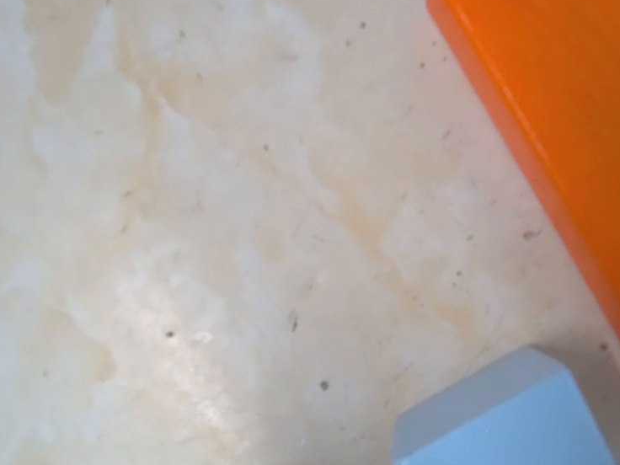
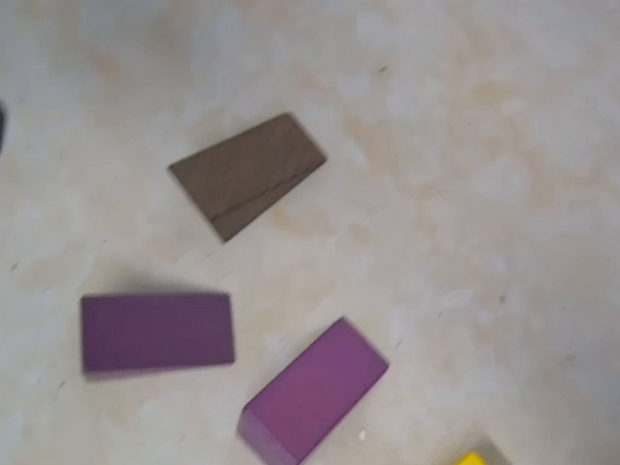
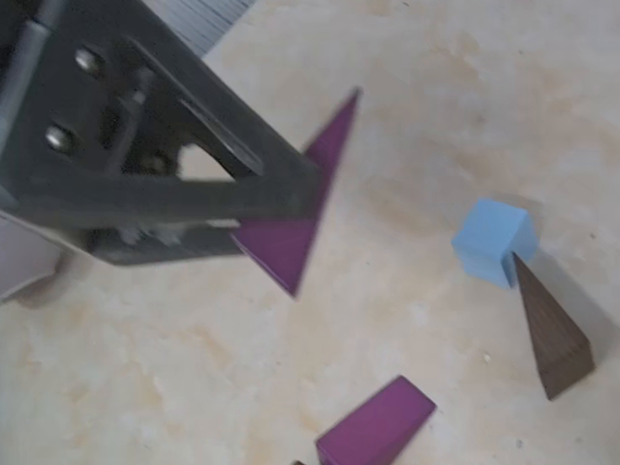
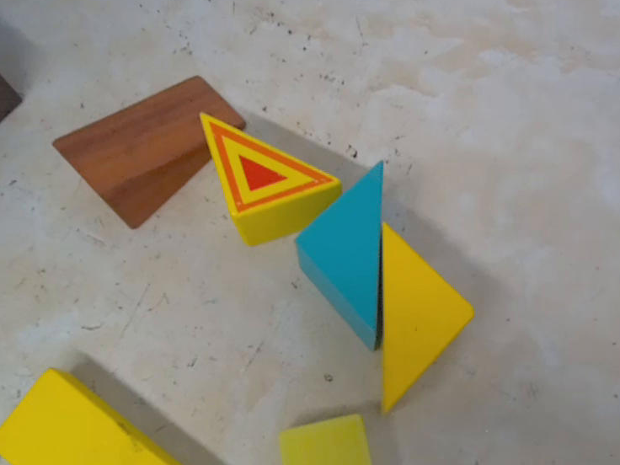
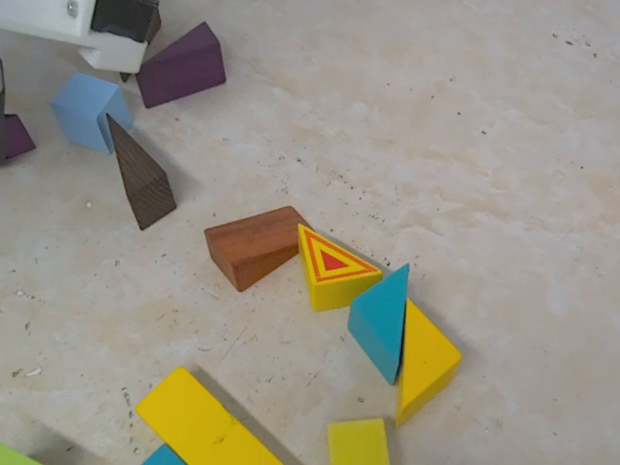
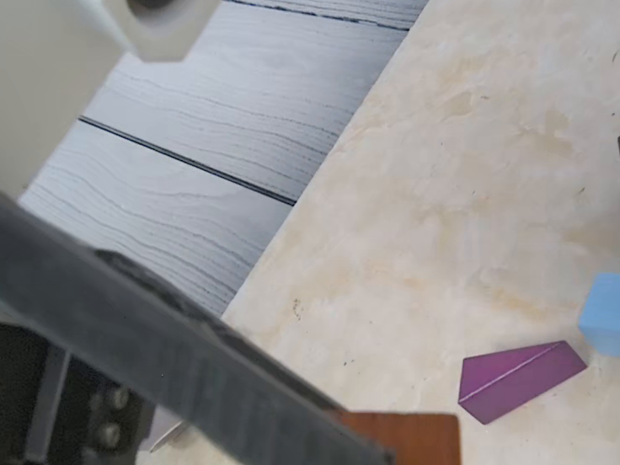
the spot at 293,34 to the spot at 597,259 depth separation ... 33.6 cm
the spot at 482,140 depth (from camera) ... 43.2 cm
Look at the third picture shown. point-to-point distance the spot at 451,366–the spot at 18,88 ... 21.9 cm
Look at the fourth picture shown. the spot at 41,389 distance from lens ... 19.2 cm
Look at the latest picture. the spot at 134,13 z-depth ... 10.6 cm
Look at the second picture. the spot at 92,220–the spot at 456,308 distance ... 16.8 cm
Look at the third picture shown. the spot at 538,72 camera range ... 36.1 cm
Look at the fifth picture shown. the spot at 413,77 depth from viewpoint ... 42.0 cm
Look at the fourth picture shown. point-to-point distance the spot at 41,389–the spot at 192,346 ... 4.9 cm
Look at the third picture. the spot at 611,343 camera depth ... 24.7 cm
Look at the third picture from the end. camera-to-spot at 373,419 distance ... 19.2 cm
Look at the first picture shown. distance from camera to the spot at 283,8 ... 11.7 cm
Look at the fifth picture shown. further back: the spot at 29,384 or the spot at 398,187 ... the spot at 398,187
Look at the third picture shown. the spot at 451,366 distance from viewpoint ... 28.3 cm
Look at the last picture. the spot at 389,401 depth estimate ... 35.6 cm
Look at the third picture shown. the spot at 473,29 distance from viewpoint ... 41.4 cm
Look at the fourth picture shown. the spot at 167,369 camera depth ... 20.5 cm
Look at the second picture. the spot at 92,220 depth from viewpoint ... 27.2 cm
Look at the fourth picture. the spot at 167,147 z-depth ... 21.7 cm
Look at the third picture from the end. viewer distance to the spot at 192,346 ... 20.7 cm
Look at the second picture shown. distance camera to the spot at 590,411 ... 21.8 cm
